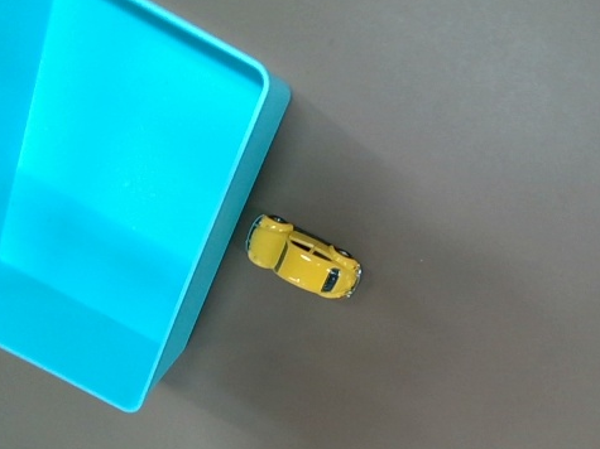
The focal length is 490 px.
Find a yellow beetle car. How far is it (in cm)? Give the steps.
Location: (303, 259)
Opposite edges: (249, 232), (355, 286)
Apparent size = sqrt((355 - 249)^2 + (286 - 232)^2) = 119 px
True size ≈ 11.1 cm
Depth = focal length * true size / apparent size = 490 * 11.1 / 119 = 45.7 cm
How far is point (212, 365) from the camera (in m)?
0.536
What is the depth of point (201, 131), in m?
0.448
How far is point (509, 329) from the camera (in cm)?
47.6
